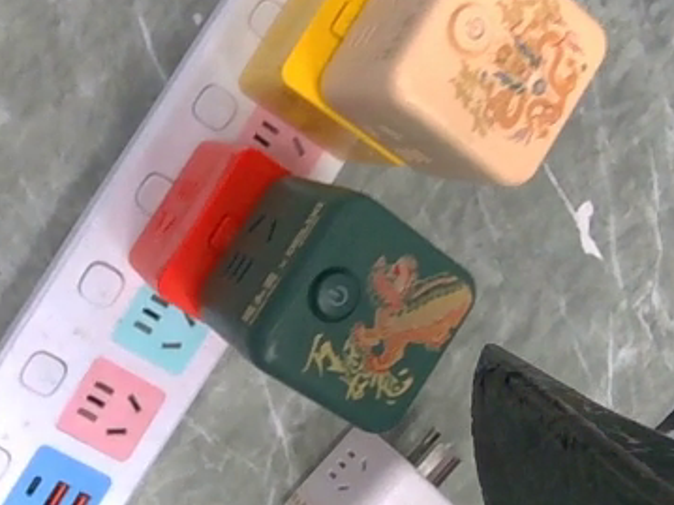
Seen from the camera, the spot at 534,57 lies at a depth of twenty-four centimetres.
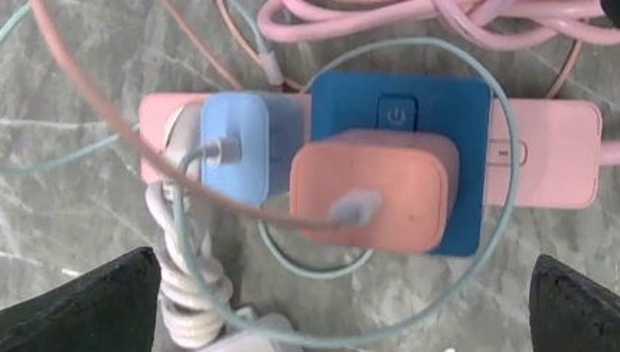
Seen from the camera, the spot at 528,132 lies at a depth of twenty-five centimetres.
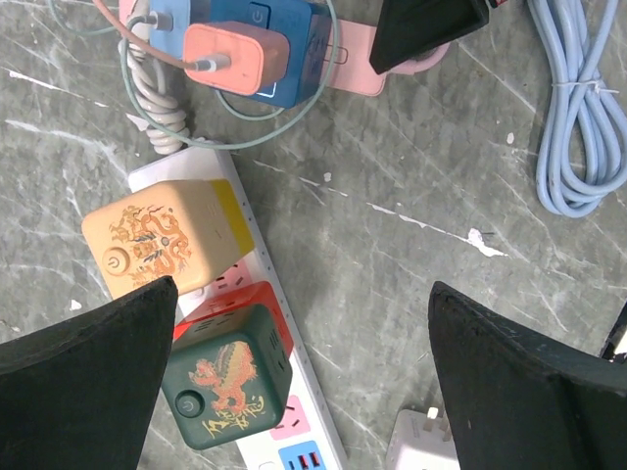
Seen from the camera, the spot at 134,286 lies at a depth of twenty-two centimetres.
